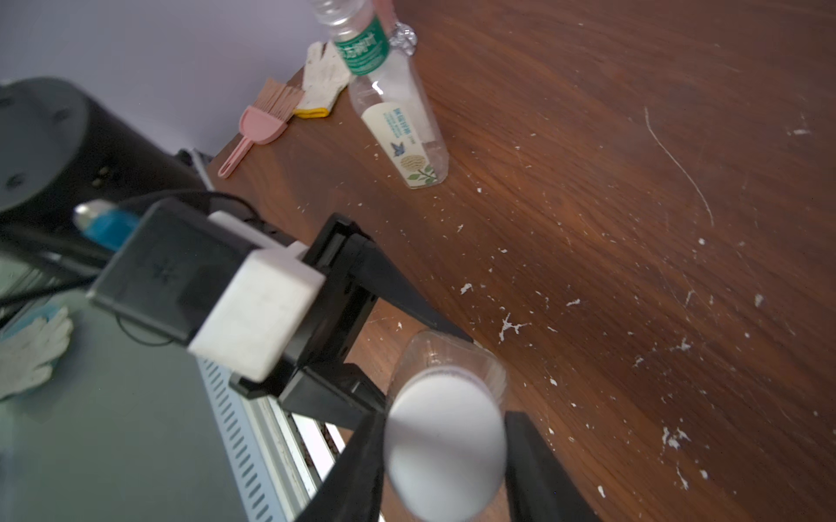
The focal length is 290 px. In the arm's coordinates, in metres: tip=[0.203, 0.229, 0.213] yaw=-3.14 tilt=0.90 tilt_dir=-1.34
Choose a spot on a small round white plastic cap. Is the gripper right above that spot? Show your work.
Small round white plastic cap: pixel (445, 428)
Spot straight below the gripper: (434, 429)
Offset right in the image ≈ 0.008 m
Offset up in the image ≈ 0.002 m
Image right, in the arm's axes = (cos(yaw), sin(yaw)) = (cos(-3.14), sin(-3.14)) = (-1.000, -0.002)
Image up, in the arm's axes = (-sin(yaw), cos(yaw)) = (0.002, -1.000)
Move = offset right × image right + offset up × image up = 0.008 × (-1.000, -0.002) + 0.002 × (0.002, -1.000) = (-0.008, -0.002) m
New position = tip + move = (0.203, 0.229) + (-0.008, -0.002) = (0.195, 0.227) m
Distance to move = √((-0.008)² + (-0.002)²) = 0.008 m
Lined up (within 0.02 m)? 0.008 < 0.02, so yes
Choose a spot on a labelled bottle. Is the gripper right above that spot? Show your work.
Labelled bottle: pixel (387, 95)
Spot straight below the gripper: (434, 429)
Offset right in the image ≈ -0.064 m
Offset up in the image ≈ 0.240 m
Image right, in the arm's axes = (cos(yaw), sin(yaw)) = (cos(-3.14), sin(-3.14)) = (-1.000, -0.002)
Image up, in the arm's axes = (-sin(yaw), cos(yaw)) = (0.002, -1.000)
Move = offset right × image right + offset up × image up = -0.064 × (-1.000, -0.002) + 0.240 × (0.002, -1.000) = (0.064, -0.240) m
New position = tip + move = (0.203, 0.229) + (0.064, -0.240) = (0.267, -0.011) m
Distance to move = √(0.064² + (-0.240)²) = 0.248 m
Lined up (within 0.02 m)? 0.248 ≥ 0.02, so no
